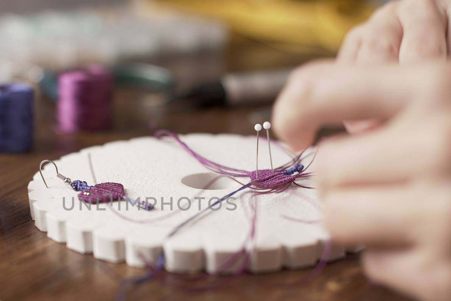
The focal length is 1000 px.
how far behind the pin with white head @ x=257, y=146, depth-wise, is the magenta thread spool @ x=85, y=100? I need it in cm.
Roughly 15.7 cm farther from the camera.
Give me the depth of the earring @ x=95, y=190. I need it in cm.
That's 42.8 cm.
What distance is the woven pink macrame piece @ x=103, y=192 from the camera at? I need it in cm.
42.6 cm or so.
Which is further into the scene, the dark spool @ x=4, y=119 or the surface at x=67, y=264?
That would be the dark spool @ x=4, y=119.
